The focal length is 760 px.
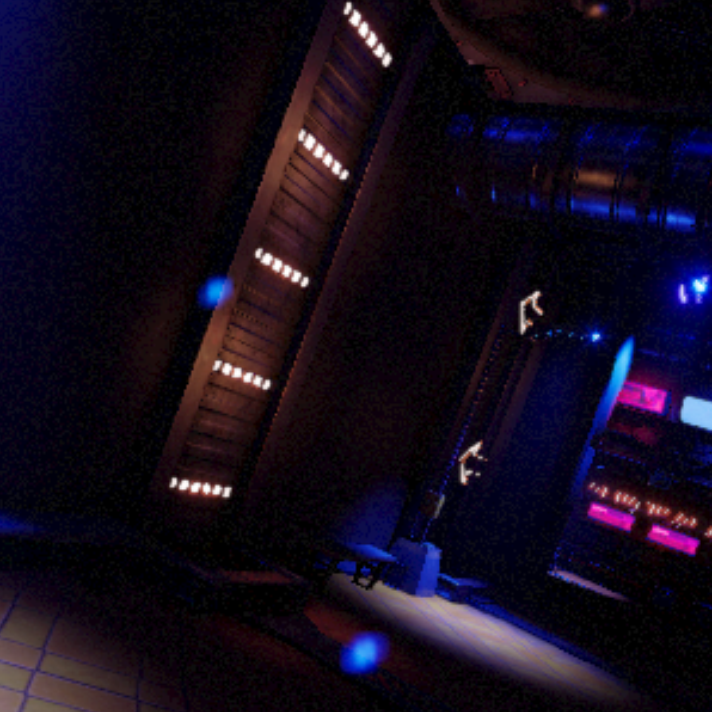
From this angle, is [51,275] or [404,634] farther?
[404,634]

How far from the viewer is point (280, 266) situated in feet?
36.5

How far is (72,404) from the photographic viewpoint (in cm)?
888

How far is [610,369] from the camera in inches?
1094

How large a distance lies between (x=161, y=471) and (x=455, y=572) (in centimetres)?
1062

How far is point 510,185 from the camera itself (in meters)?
13.8

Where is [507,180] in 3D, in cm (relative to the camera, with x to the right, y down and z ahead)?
(250, -288, 1378)

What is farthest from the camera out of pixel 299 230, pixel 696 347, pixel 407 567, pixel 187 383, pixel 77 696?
pixel 696 347

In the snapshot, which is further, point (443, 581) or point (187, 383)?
point (443, 581)

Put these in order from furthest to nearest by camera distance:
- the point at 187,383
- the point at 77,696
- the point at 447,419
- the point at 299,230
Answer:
1. the point at 447,419
2. the point at 299,230
3. the point at 187,383
4. the point at 77,696

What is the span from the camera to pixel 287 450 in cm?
1287

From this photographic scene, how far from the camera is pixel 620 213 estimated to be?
510 inches

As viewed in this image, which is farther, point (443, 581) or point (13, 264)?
point (443, 581)

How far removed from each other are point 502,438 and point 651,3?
11.9m

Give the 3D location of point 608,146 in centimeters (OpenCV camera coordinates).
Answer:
(385, -316, 1289)

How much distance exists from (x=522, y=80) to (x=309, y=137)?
10.5 ft

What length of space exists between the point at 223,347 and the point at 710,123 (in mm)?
8433

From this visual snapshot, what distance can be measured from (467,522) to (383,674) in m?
10.5

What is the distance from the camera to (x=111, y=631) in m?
7.28

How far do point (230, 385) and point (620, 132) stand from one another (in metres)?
7.31

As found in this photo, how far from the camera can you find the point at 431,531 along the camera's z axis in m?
18.4

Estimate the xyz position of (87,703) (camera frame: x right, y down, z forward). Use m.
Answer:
(-2.15, 2.78, 5.64)

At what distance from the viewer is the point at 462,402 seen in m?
17.3
